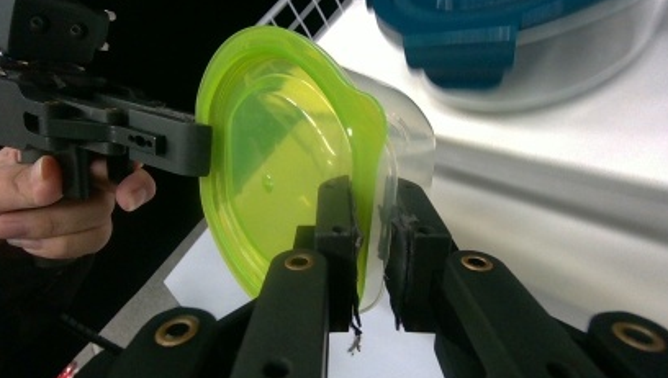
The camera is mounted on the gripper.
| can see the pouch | nope |
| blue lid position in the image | (491, 36) |
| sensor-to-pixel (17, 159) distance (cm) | 19.4 |
